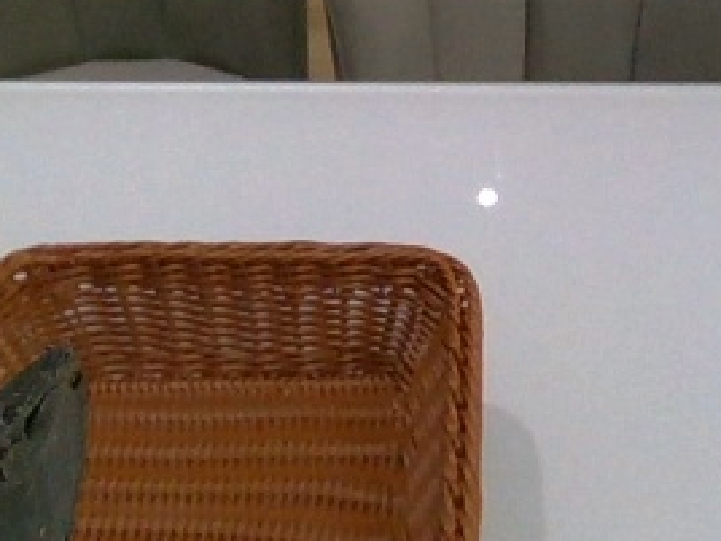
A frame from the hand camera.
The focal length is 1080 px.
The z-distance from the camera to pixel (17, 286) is 21.7 inches.
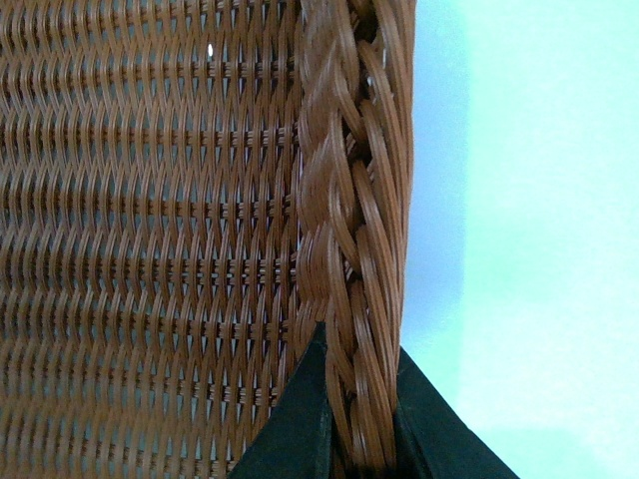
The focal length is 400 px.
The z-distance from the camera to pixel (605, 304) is 6.0 inches.
